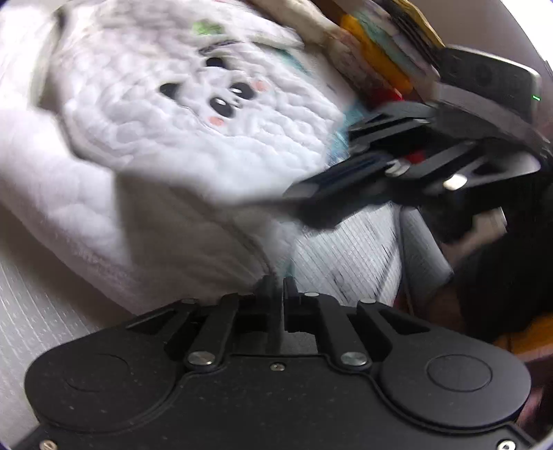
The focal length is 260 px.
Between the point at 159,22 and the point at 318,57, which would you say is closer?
the point at 159,22

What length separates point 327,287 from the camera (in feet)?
0.808

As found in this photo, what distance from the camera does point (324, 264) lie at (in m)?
0.257

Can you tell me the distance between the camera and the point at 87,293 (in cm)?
11.6

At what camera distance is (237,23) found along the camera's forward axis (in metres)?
0.267

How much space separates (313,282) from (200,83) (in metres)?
0.202

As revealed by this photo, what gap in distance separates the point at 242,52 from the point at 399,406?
0.274 meters

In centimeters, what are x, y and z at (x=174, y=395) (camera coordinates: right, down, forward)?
(-2.4, 4.0, 4.7)

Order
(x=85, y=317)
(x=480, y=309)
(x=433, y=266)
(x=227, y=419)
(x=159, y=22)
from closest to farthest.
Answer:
1. (x=227, y=419)
2. (x=85, y=317)
3. (x=159, y=22)
4. (x=480, y=309)
5. (x=433, y=266)

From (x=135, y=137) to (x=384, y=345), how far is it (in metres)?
0.163

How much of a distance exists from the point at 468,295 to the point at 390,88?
1.704 feet

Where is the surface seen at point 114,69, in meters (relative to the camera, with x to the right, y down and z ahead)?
(-0.120, -0.114, 0.139)

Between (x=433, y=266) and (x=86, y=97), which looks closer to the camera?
(x=86, y=97)

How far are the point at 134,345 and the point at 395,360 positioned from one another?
0.073 meters

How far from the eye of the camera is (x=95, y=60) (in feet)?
0.427

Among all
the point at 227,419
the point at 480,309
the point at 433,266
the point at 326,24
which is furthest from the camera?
the point at 326,24

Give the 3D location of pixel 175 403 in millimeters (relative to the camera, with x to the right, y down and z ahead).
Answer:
(-23, 40, 45)

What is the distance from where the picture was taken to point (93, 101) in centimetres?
12.2

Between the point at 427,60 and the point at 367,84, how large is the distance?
175 millimetres

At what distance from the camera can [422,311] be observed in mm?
326

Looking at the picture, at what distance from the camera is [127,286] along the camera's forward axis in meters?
0.111

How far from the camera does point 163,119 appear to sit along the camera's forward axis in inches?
5.93

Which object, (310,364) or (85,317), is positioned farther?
(85,317)
